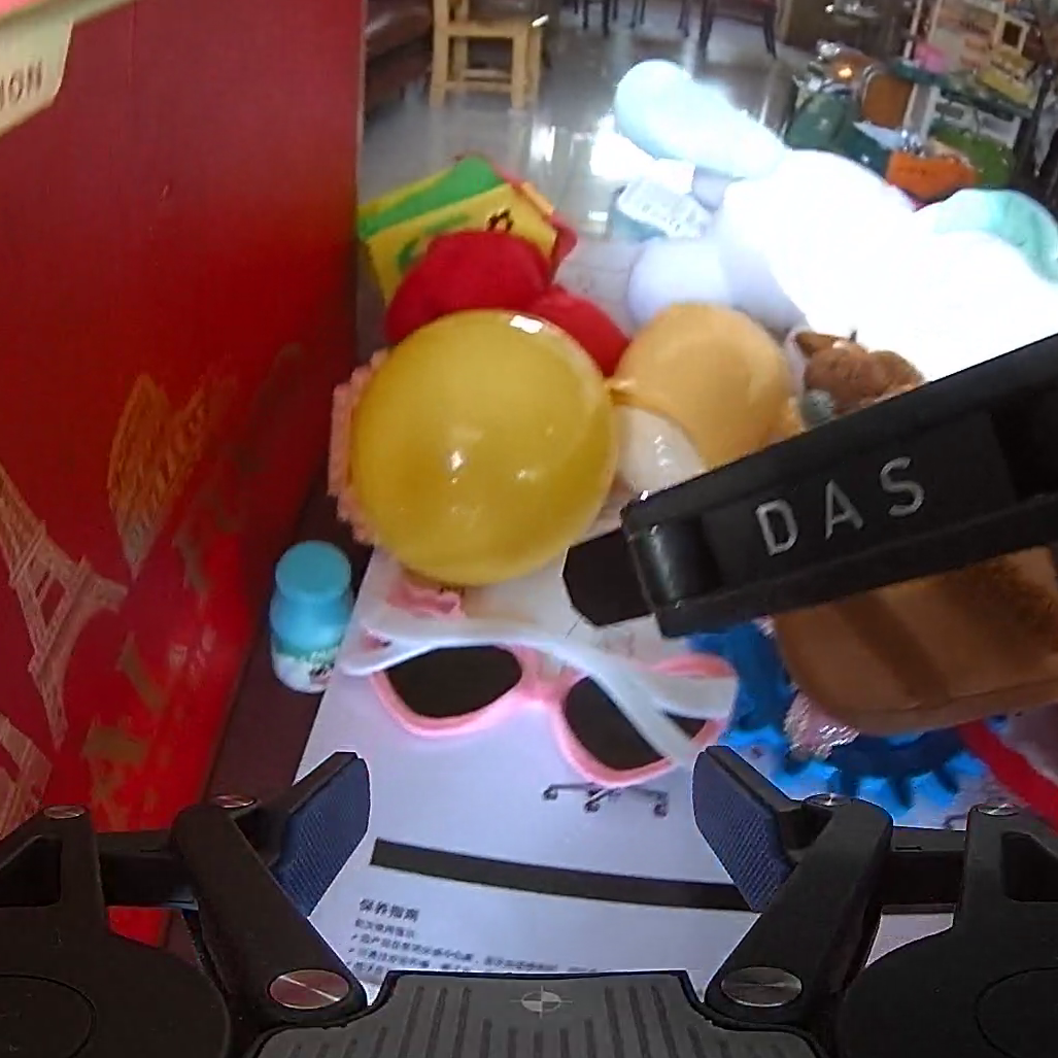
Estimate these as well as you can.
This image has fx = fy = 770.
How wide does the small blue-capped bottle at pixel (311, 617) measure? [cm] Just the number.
2.9
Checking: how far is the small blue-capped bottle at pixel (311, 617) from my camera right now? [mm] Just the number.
255
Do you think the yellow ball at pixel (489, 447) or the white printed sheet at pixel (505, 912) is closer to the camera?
white printed sheet
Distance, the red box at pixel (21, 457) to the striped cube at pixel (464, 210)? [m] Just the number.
0.264
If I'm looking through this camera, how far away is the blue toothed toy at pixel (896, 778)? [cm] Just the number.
22.8
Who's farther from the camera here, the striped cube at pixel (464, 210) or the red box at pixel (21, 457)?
striped cube
